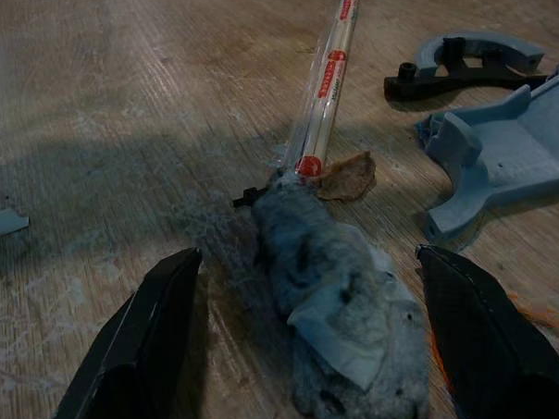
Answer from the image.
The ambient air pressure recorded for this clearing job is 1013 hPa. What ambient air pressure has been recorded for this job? The recorded ambient air pressure is 1013 hPa.
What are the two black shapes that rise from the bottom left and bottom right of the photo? They are the fingers of the gripper.
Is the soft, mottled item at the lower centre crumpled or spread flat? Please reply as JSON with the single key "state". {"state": "crumpled"}
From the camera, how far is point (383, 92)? 17.2 cm
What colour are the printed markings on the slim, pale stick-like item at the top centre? Red
